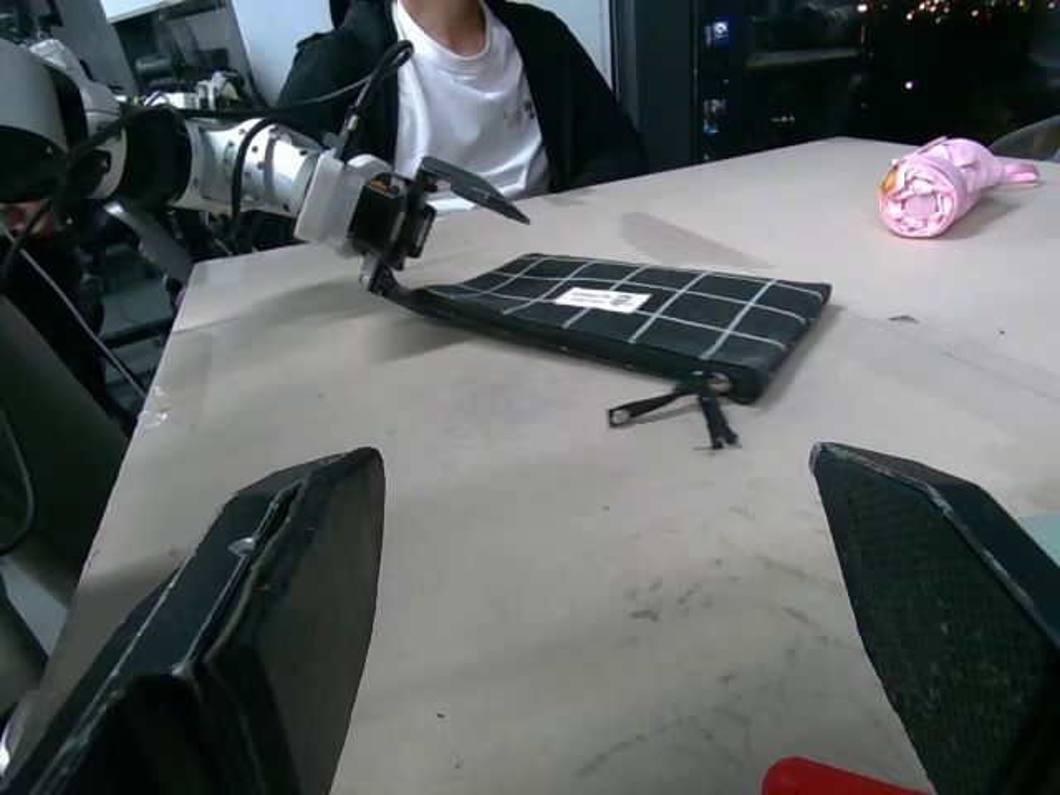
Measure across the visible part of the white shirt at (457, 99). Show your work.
Real size ≈ 18.3 cm
Edge pixels: (399, 100), (530, 98)
Apparent size = √((530 - 399)² + (100 - 98)²) = 131 px
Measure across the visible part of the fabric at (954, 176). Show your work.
Real size ≈ 9.5 cm
Edge pixels: (883, 216), (993, 155)
Apparent size = √((993 - 883)² + (216 - 155)²) = 126 px
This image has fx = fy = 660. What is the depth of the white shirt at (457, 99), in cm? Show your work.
Depth = focal length · real size / apparent size = 660 · 18.3 / 131 = 92.2 cm
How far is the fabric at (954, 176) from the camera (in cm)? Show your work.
Depth = focal length · real size / apparent size = 660 · 9.5 / 126 = 49.8 cm
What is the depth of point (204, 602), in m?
0.060
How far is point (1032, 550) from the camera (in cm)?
6.5
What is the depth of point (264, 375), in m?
0.403
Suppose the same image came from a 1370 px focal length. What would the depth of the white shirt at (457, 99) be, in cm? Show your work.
Depth = focal length · real size / apparent size = 1370 · 18.3 / 131 = 191.4 cm
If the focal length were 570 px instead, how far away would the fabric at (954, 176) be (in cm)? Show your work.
Depth = focal length · real size / apparent size = 570 · 9.5 / 126 = 43.0 cm
